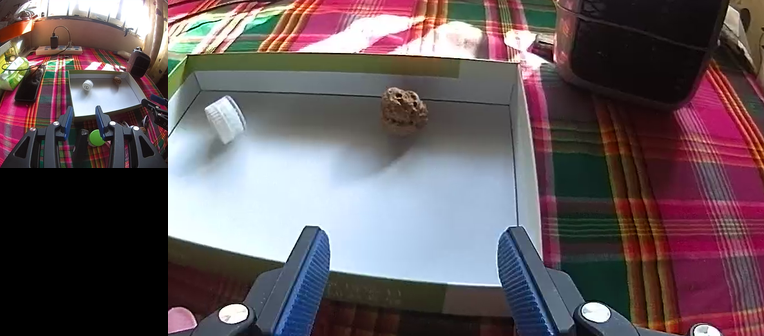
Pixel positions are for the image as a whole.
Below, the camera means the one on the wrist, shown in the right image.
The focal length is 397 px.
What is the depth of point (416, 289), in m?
0.145
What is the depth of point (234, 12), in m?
0.389
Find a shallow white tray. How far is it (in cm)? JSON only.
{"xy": [526, 168], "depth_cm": 19.2}
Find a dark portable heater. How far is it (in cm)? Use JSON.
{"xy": [639, 6], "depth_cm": 20.8}
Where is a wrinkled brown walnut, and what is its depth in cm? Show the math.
Position in the image: (405, 109)
Endpoints: (380, 107), (427, 114)
Size in the image = √((427 - 380)² + (114 - 107)²) = 48 px
Real size ≈ 2.8 cm
Distance = focal length × real size / size in the image = 397 × 2.8 / 48 = 23.2 cm
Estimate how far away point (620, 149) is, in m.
0.232
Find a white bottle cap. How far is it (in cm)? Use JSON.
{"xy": [224, 120], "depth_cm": 22.8}
